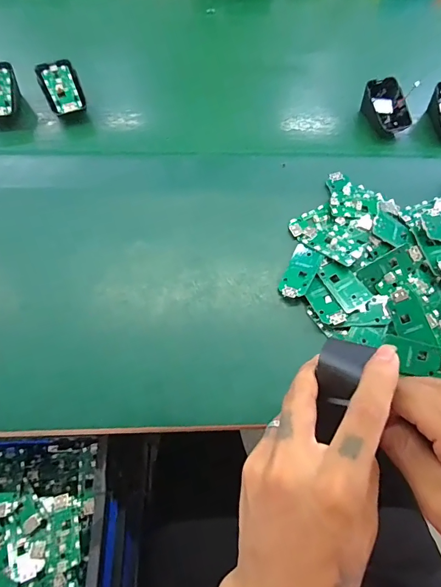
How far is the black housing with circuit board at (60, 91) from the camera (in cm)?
47.4
